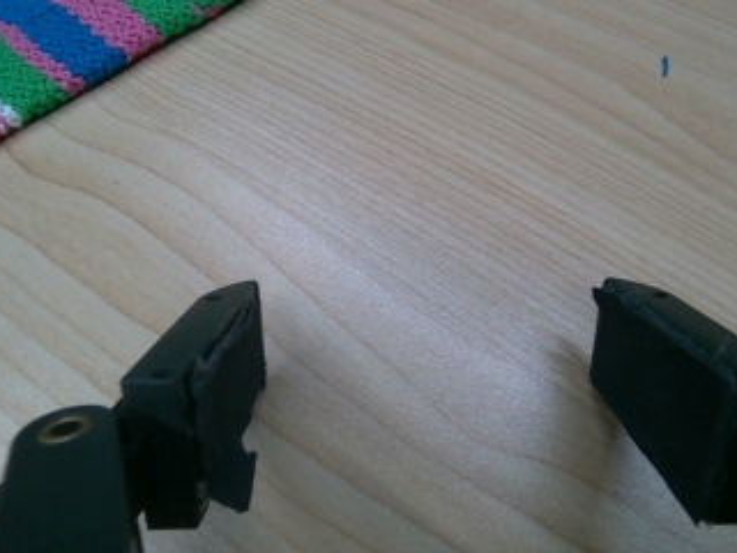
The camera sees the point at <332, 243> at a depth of twelve centimetres.
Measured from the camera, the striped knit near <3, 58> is fifteen centimetres away.
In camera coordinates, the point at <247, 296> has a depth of nine centimetres.
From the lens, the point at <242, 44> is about sixteen centimetres away.
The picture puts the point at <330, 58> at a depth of sixteen centimetres.
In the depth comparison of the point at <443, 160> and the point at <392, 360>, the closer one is the point at <392, 360>.
